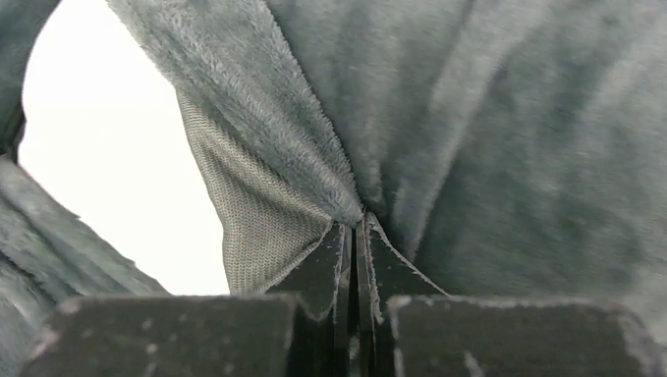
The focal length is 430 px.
Which object lies further away from the lens, the point at (525,138) or the point at (23,253)?

the point at (23,253)

Distance of the point at (261,111) relative to the point at (413,65)?

roughly 57 millimeters

What's the range from the camera to the point at (553,212)?

roughly 153 millimeters

Distance between the point at (525,138) and the point at (553,212) please

roughly 29 millimeters

The point at (261,111) is how far from the camera?

roughly 143 millimeters

Please compute the straight-line distance between the point at (261,219) and the point at (23,253).

roughly 126 millimeters

